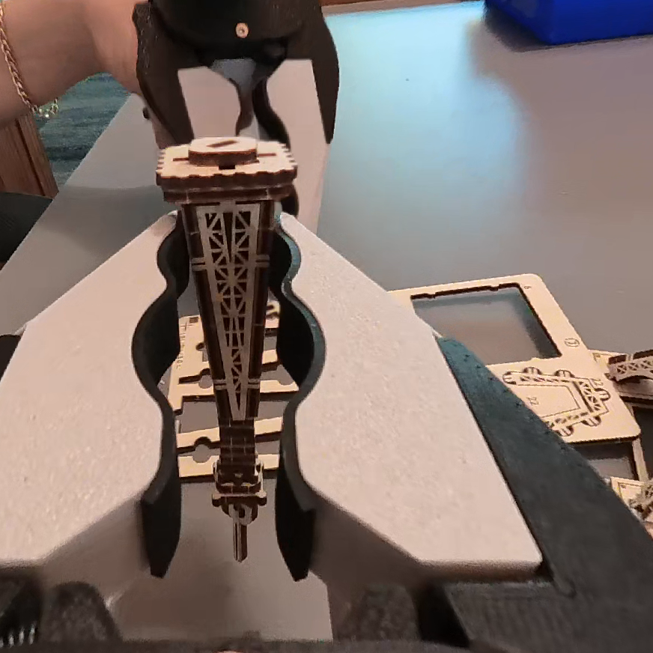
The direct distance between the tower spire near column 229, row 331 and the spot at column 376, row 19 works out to 62.6 cm.
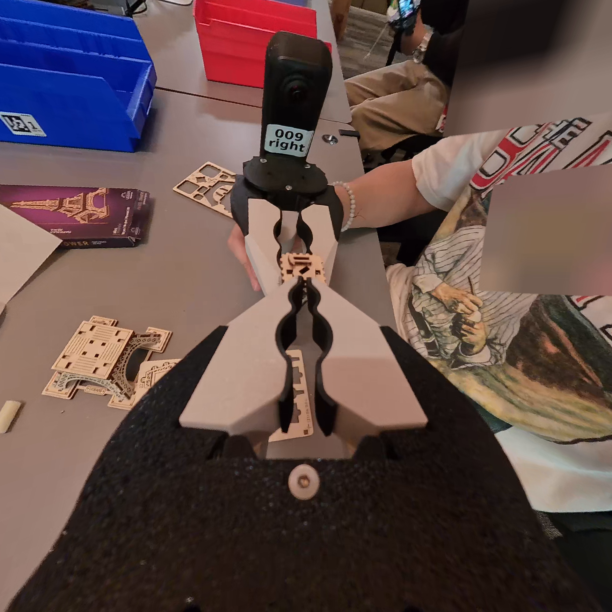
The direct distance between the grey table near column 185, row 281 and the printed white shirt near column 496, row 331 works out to 36.7 cm.
